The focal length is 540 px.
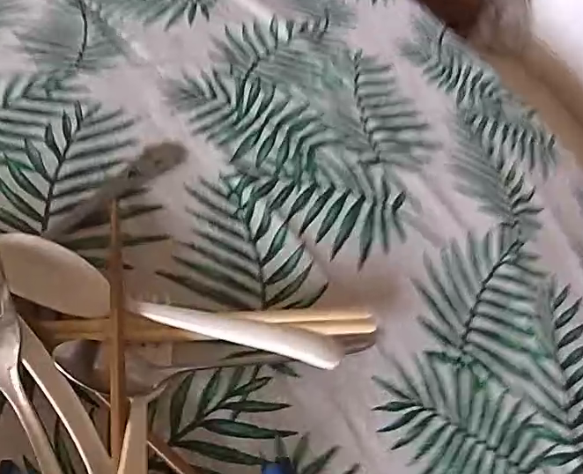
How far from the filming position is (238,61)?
349 mm

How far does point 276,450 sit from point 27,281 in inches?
4.88

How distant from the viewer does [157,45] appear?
338 mm

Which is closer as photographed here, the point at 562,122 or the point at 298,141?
the point at 298,141

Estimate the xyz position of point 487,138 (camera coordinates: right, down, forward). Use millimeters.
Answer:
(149, -76, 385)

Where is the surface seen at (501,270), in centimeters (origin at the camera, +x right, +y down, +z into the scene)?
(12.7, 1.5, 30.9)

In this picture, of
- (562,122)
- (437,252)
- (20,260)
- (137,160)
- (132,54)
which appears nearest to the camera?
(20,260)

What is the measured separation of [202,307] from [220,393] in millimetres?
40

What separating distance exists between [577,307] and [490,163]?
0.372 feet

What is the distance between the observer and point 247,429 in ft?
0.688

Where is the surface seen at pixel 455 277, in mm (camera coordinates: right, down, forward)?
(92, 19, 293)

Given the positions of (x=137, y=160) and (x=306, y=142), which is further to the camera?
(x=306, y=142)

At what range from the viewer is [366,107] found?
14.07 inches

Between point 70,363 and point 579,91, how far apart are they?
1.855m

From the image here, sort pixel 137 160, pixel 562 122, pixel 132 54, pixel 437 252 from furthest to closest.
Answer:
1. pixel 562 122
2. pixel 132 54
3. pixel 437 252
4. pixel 137 160

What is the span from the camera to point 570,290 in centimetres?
32.3

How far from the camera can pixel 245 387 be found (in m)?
0.220

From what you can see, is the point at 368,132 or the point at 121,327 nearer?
the point at 121,327

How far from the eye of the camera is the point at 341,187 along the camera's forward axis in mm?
305

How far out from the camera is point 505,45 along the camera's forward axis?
1.600m

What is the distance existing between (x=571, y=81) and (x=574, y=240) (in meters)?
1.559

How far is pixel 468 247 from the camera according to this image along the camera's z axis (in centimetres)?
31.1

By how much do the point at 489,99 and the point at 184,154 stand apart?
10.72 inches
